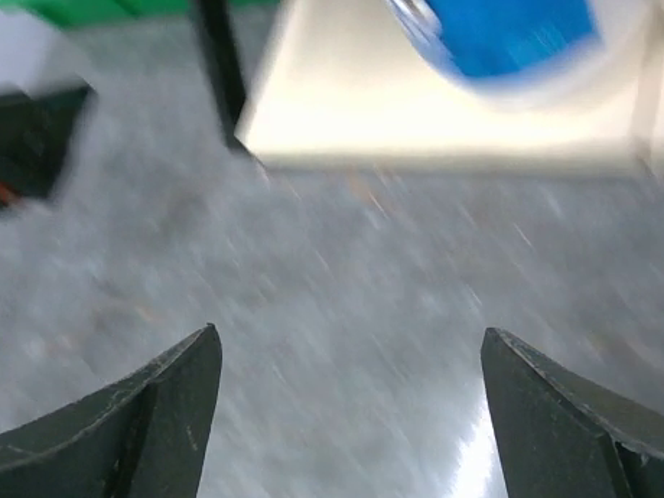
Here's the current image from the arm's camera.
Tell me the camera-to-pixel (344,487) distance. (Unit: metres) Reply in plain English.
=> Pixel (344,487) has a depth from the camera of 0.279 m.
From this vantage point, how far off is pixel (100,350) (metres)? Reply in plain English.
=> The estimated depth of pixel (100,350) from the camera is 0.419 m.
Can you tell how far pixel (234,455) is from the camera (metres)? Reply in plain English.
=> Measured from the camera, pixel (234,455) is 0.323 m away.
